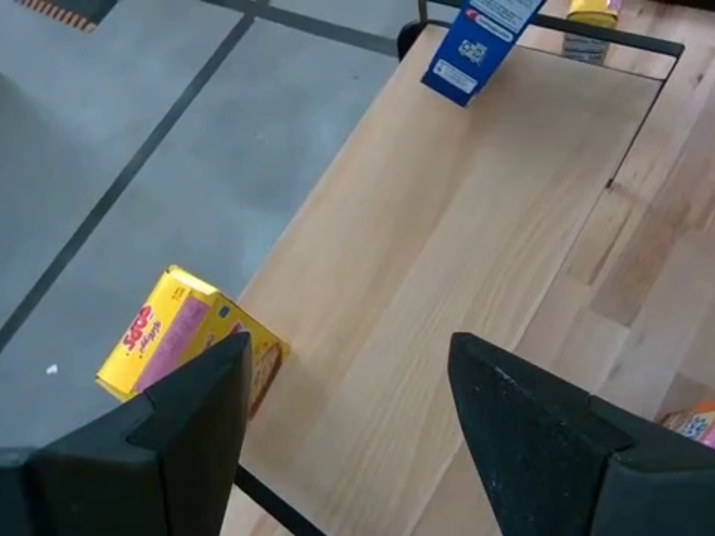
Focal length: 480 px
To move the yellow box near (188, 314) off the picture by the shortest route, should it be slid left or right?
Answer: left
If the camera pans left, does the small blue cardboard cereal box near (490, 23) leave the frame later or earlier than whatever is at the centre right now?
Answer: earlier
